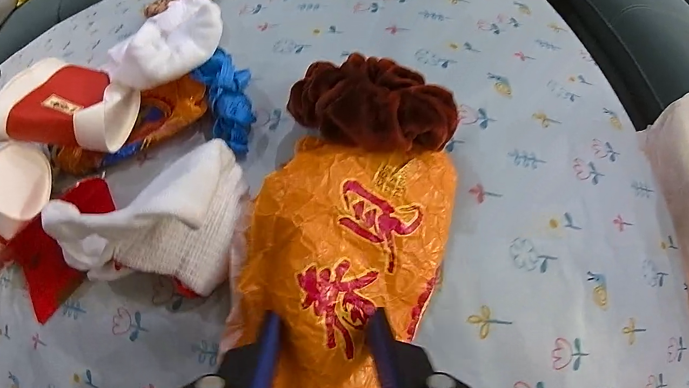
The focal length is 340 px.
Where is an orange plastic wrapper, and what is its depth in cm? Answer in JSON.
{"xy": [346, 234], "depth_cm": 11.8}
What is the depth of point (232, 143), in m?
0.167
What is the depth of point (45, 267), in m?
0.153
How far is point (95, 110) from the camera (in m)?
0.138
